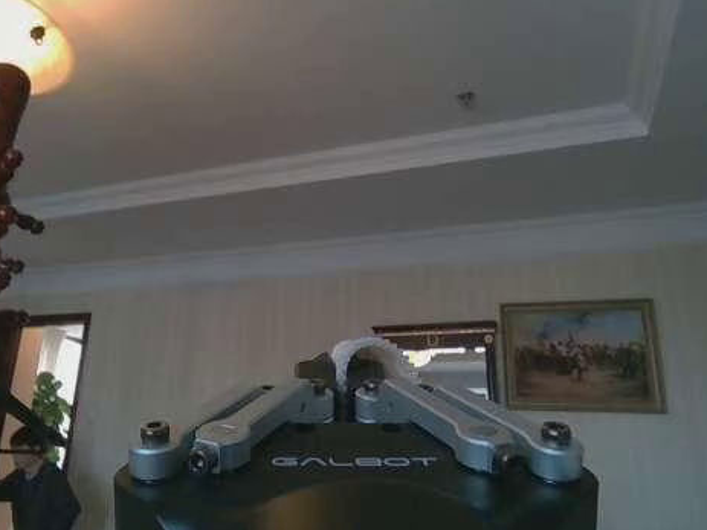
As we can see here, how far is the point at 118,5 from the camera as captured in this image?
202.6cm

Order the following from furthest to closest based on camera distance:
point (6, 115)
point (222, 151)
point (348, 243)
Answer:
point (348, 243) → point (222, 151) → point (6, 115)

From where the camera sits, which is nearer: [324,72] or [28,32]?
[28,32]

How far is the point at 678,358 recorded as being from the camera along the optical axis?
333.8 centimetres

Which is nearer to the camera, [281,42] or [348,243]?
[281,42]

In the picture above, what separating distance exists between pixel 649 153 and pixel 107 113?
258.4 cm

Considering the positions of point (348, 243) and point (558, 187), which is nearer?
point (558, 187)

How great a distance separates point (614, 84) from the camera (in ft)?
8.408

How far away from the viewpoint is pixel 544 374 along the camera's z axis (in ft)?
11.531

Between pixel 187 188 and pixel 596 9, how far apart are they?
2.269 meters

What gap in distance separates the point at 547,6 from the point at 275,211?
197.8 centimetres

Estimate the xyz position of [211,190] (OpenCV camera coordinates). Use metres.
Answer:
(-0.813, -0.429, 3.347)

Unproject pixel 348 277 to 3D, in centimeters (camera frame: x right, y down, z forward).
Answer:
(-3.8, 7.9, 406.9)

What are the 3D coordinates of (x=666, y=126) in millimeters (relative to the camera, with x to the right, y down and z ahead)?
(1349, -605, 2657)

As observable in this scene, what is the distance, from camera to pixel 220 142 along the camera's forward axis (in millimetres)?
3029

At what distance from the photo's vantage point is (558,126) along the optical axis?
2.810 metres

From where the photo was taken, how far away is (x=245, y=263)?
4.363 meters

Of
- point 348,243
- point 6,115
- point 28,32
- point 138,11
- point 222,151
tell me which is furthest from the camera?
point 348,243

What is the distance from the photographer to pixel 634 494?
3.230 m

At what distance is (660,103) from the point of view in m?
2.478

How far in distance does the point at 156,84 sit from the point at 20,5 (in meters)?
1.019

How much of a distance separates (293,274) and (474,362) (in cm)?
136.9

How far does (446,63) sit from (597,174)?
1.190 meters
